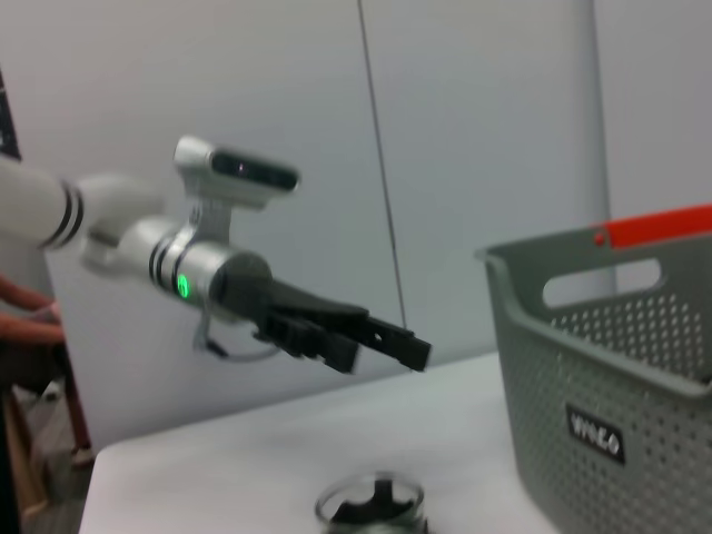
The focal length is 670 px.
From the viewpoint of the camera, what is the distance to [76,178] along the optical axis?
738 mm

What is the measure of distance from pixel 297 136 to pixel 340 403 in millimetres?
314

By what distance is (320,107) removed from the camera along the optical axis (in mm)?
789

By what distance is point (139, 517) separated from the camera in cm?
57.6

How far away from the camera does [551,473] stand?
464 mm

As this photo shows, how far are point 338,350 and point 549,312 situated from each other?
0.700ft

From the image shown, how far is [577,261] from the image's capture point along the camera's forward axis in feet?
1.877

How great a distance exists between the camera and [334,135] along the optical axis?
2.622 ft

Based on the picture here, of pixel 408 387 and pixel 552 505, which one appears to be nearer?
pixel 552 505

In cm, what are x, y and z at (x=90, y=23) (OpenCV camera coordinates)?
(-28.6, -25.8, 71.5)

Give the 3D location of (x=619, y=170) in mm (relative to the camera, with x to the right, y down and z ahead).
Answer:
(320, -124, 846)

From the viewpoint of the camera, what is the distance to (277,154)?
30.95 inches

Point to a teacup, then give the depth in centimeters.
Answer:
(373, 507), 47.9 centimeters

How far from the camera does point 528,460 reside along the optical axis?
0.501 m

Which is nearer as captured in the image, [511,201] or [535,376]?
[535,376]

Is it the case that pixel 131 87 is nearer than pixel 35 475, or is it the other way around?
pixel 131 87

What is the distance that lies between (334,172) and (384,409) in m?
0.285

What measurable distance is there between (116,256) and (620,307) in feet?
1.400
